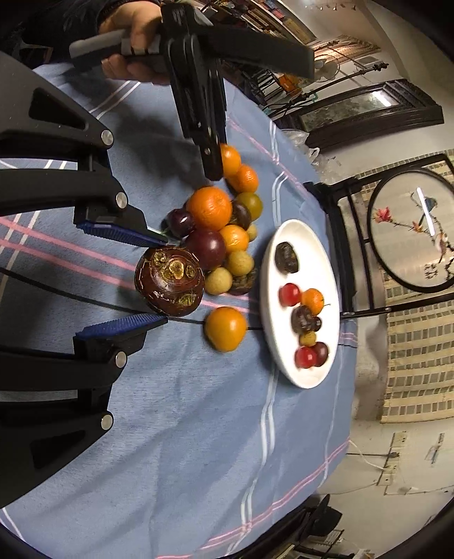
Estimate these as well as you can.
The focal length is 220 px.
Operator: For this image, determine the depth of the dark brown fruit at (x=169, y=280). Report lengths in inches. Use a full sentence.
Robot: The dark brown fruit at (x=169, y=280) appears at a camera distance of 4.3 in.
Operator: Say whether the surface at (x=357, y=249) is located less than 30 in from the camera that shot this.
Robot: no
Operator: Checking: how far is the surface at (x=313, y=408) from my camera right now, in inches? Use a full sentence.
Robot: In this image, the depth of the surface at (x=313, y=408) is roughly 12.7 in.
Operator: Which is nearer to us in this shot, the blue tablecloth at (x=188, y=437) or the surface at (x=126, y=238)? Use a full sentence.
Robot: In this photo, of the blue tablecloth at (x=188, y=437) and the surface at (x=126, y=238), the one closer to the camera is the surface at (x=126, y=238).
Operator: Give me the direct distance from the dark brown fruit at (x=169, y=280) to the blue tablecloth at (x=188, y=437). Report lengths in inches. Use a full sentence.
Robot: The dark brown fruit at (x=169, y=280) and the blue tablecloth at (x=188, y=437) are 5.9 in apart.
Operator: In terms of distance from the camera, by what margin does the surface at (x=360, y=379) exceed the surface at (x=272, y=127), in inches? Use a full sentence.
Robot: Relative to the camera, the surface at (x=360, y=379) is deeper than the surface at (x=272, y=127) by 16.3 in.
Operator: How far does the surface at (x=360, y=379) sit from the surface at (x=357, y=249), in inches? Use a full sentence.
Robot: The direct distance between the surface at (x=357, y=249) and the surface at (x=360, y=379) works out to 28.6 in.
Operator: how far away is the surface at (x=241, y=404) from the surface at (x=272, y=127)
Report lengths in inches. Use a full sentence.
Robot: The Euclidean distance from the surface at (x=272, y=127) to the surface at (x=241, y=404) measures 22.3 in.
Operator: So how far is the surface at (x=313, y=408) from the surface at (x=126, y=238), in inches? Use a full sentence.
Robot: Measured in 3D, the distance from the surface at (x=313, y=408) to the surface at (x=126, y=238) is 16.2 in.
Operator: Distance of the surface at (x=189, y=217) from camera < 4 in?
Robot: no
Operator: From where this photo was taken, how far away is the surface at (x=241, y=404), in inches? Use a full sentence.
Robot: The surface at (x=241, y=404) appears at a camera distance of 8.2 in.
